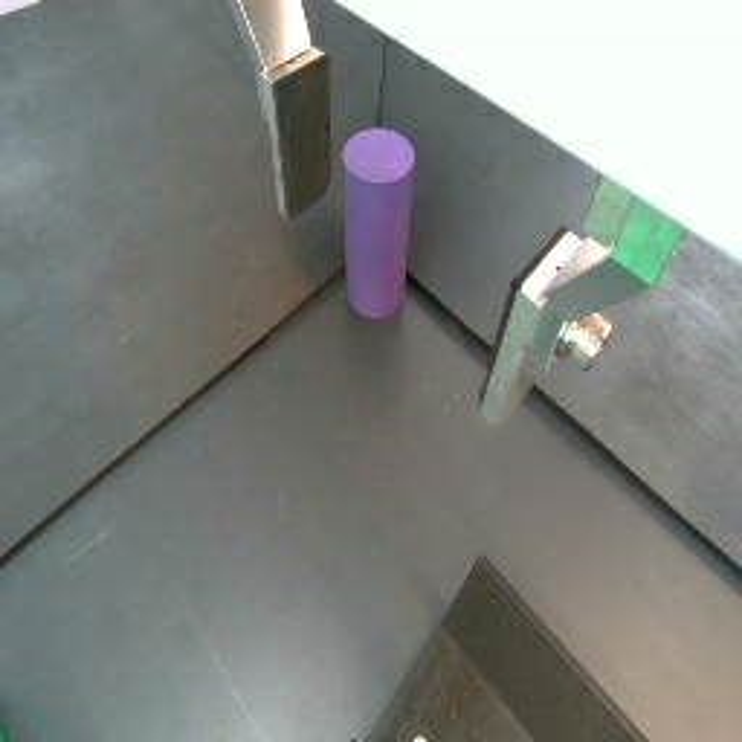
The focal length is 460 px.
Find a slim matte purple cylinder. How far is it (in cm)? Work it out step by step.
Position in the image: (378, 224)
Edge pixels: (346, 224), (407, 224)
Size in pixels = 407 − 346 = 61 px
Physical size ≈ 4.4 cm
Distance = focal length × physical size / size in pixels = 460 × 4.4 / 61 = 33.2 cm
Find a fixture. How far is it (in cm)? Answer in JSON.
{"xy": [534, 682], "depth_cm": 23.4}
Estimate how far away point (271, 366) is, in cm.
35.6
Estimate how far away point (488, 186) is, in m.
0.36
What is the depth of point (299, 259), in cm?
37.4
